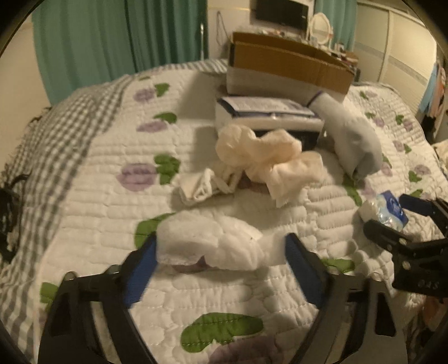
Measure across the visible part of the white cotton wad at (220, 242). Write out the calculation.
Physical size ≈ 3.6 cm
Edges: (219, 268), (223, 215)
Apparent size = √((223 - 219)² + (268 - 215)²) = 53 px
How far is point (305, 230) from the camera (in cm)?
13.6
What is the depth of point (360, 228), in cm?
13.0
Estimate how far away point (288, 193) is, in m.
0.121
